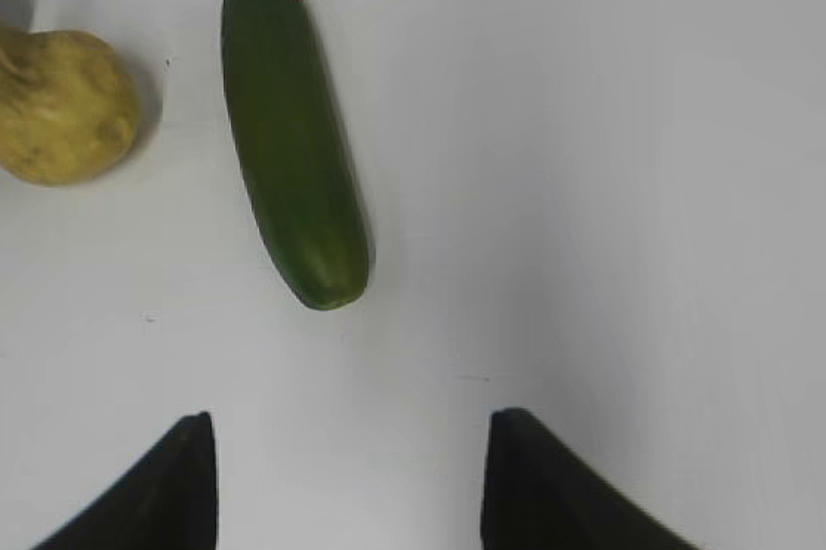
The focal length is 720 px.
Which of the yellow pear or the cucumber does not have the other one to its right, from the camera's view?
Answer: The cucumber.
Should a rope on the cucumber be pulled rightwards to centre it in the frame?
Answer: Yes.
